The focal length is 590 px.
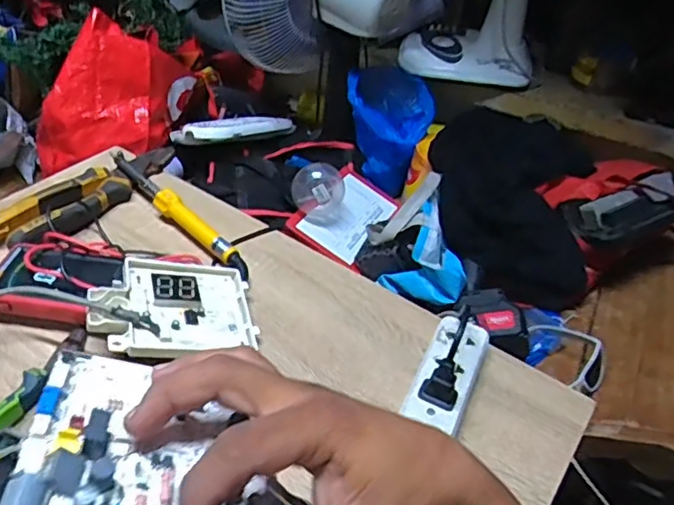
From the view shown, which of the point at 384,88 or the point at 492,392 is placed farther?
the point at 384,88

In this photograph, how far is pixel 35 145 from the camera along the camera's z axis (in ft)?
3.84

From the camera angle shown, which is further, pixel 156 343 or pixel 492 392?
pixel 492 392

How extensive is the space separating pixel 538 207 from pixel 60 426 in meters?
0.88

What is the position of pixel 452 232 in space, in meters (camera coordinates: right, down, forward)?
(0.194, -0.034, 1.030)

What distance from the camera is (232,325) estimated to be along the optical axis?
501mm

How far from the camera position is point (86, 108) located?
1070 millimetres

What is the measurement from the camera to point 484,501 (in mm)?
311

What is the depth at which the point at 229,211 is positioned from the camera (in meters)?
0.64

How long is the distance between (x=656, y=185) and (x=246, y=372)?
873 millimetres

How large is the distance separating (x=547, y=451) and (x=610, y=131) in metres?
0.85

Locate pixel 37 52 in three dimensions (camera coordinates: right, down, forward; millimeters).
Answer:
(-545, -364, 1038)

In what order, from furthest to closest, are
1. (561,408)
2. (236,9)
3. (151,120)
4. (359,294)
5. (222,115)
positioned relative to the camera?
(222,115)
(151,120)
(236,9)
(359,294)
(561,408)

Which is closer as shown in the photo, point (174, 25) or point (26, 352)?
point (26, 352)

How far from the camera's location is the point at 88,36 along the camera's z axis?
1.03 m

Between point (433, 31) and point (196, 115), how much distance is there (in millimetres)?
514

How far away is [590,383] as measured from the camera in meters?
0.82

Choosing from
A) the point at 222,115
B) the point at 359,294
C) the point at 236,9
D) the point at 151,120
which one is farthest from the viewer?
the point at 222,115

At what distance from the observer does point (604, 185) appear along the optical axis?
0.97 m

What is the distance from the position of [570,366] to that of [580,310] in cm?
10.4

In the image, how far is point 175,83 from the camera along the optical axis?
119.8cm

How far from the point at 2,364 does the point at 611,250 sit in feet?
3.24

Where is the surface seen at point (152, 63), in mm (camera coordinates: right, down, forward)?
(-350, -360, 1101)
